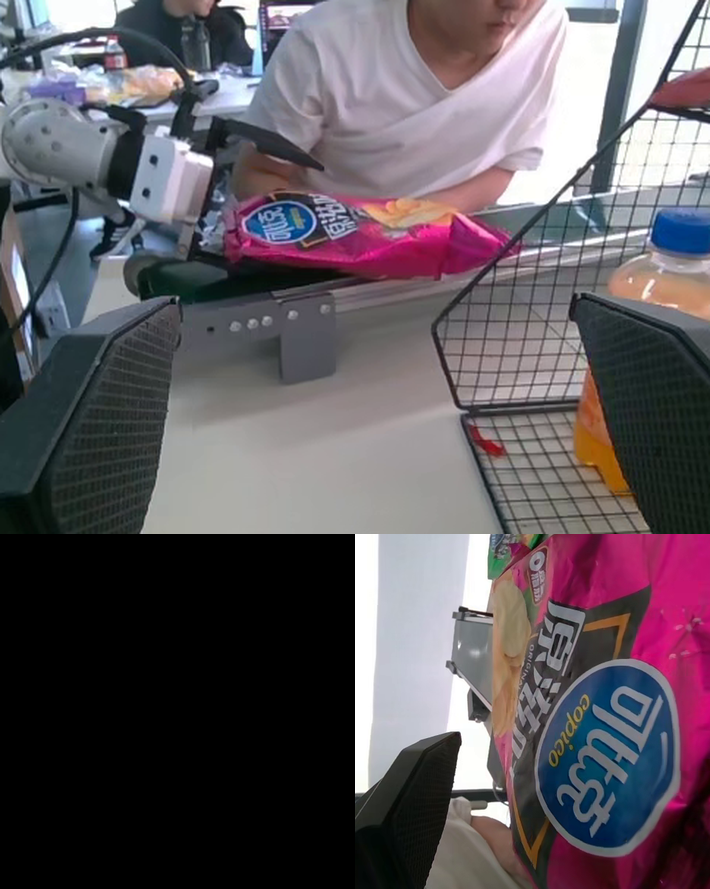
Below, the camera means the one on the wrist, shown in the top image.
**Question:** Please tell me whether the bag seen at (356, 230) or the person seen at (436, 62) is farther from the camera.
**Answer:** the person

**Question:** what's the real distance the surface at (211, 186) to the person seen at (436, 62)
**Answer:** around 20.6 in

**Question:** Which is at a greater distance from the camera, the surface at (667, 321) or the surface at (301, 389)?
**Answer:** the surface at (301, 389)

**Question:** Find the distance between the surface at (354, 430) and the camera.
**Answer:** around 14.7 in

**Question:** Tell me the distance from the viewpoint to the surface at (224, 330).
**Answer:** around 15.0 in

**Question:** Distance of the surface at (211, 186) from the lens?
**Answer:** around 15.0 in

**Question:** What is the distance between the camera and the surface at (473, 416)?
**Answer:** around 15.2 in

